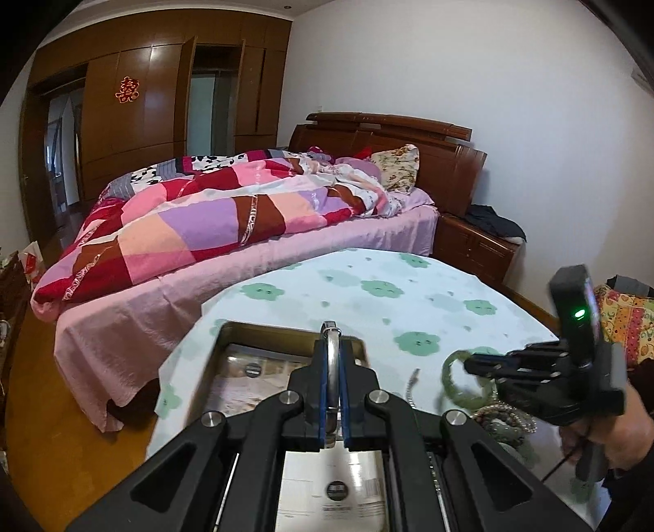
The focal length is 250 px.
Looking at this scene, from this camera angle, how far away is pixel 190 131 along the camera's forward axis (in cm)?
274.5

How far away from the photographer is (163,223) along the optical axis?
0.623 metres

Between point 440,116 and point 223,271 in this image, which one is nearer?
point 223,271

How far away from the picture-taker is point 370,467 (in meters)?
0.170

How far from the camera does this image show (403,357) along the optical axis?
0.291 m

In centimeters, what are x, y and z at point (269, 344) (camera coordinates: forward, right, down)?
(25.8, -6.4, 6.7)

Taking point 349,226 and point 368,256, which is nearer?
point 368,256

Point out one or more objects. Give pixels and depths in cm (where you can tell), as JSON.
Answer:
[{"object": "green bracelet", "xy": [446, 381]}, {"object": "silver bangle", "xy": [329, 327]}, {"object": "open tin box", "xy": [229, 336], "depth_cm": 24.7}, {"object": "bed", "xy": [229, 229], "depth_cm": 73.4}]

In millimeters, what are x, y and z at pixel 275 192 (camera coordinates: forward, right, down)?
(964, -220, -362)

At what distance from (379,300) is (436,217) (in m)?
1.257

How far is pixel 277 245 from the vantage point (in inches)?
32.93

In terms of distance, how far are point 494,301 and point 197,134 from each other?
397.8 centimetres

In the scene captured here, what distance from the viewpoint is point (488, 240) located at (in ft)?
3.973

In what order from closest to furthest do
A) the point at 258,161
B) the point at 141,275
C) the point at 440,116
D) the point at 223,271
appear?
the point at 141,275
the point at 223,271
the point at 258,161
the point at 440,116

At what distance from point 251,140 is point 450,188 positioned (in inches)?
101.38

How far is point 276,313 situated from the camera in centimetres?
32.8

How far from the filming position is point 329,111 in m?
2.249

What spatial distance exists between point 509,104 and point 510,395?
1.883 m
